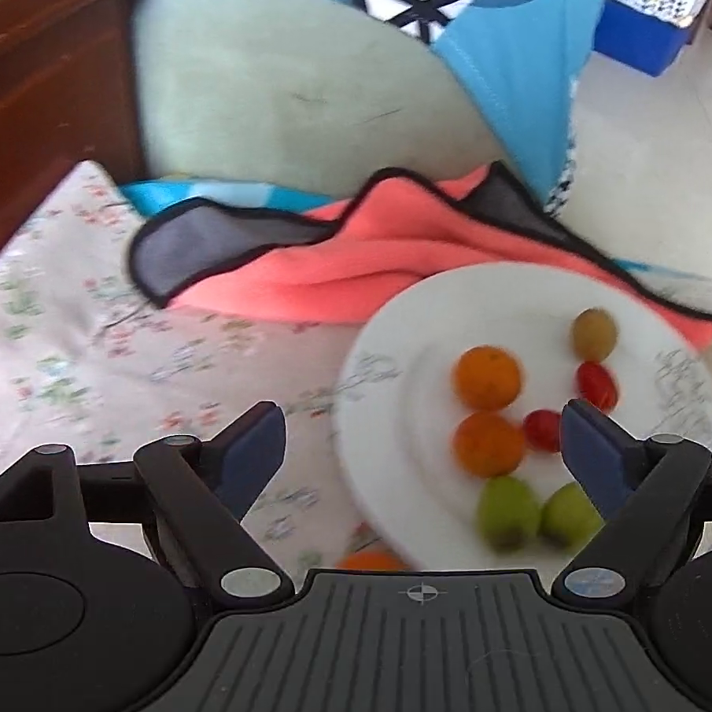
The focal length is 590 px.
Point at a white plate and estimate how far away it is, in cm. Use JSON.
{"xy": [399, 409], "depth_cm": 27.4}
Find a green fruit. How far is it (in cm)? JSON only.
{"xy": [508, 516], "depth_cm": 22.1}
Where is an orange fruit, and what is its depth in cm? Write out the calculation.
Pixel: (486, 378)
Edge pixels: (451, 378), (522, 378)
Size in the image = 522 − 451 = 71 px
Physical size ≈ 3.3 cm
Distance from the camera = focal length × physical size ÷ size in the image = 590 × 3.3 ÷ 71 = 27.4 cm
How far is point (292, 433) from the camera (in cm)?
26.8
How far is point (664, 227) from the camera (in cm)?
104.3
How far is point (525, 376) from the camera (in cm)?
30.3
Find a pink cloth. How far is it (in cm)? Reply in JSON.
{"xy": [403, 235], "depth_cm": 34.7}
